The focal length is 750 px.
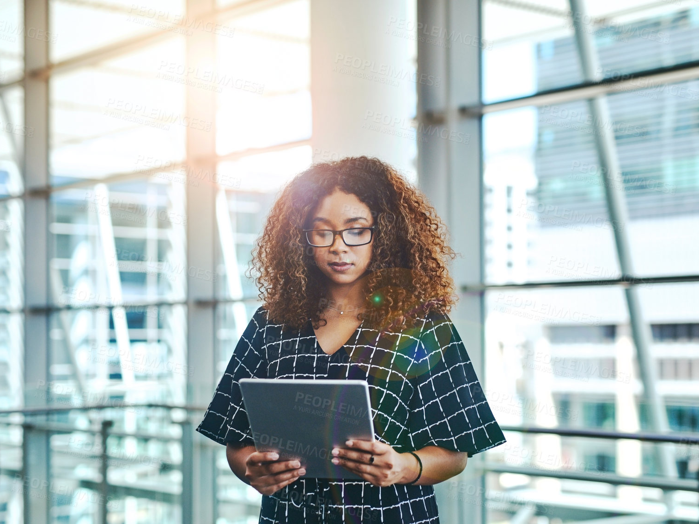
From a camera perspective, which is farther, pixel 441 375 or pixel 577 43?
pixel 577 43

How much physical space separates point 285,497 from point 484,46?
106 inches

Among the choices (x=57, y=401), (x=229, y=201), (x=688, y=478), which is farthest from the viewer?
(x=57, y=401)

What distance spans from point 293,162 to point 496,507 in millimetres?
2705

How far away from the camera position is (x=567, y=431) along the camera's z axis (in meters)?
2.34

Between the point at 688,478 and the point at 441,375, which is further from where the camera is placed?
the point at 688,478

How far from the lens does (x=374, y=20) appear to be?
3313 mm

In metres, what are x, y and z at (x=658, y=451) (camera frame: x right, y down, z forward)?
(1.19, 0.73, 2.87)

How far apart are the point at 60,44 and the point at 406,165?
3895mm

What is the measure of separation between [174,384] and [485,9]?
3.21 metres

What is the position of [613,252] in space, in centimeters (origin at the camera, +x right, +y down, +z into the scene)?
(117, -4, 331)

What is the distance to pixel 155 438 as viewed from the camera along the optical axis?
155 inches

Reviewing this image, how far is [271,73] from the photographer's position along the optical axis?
484 centimetres

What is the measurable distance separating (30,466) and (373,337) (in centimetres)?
311

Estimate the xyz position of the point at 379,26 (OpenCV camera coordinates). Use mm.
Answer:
(134, -1052, 3324)

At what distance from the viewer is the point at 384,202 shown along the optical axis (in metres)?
1.43

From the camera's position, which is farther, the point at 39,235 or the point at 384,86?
the point at 39,235

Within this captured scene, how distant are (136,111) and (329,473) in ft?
16.0

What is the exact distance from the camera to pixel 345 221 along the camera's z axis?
4.53 feet

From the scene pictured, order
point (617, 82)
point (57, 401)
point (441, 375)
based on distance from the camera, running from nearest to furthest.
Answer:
point (441, 375)
point (617, 82)
point (57, 401)

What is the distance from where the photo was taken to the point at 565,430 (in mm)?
2346

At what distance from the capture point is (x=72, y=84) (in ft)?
19.8

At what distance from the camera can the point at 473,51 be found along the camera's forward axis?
135 inches
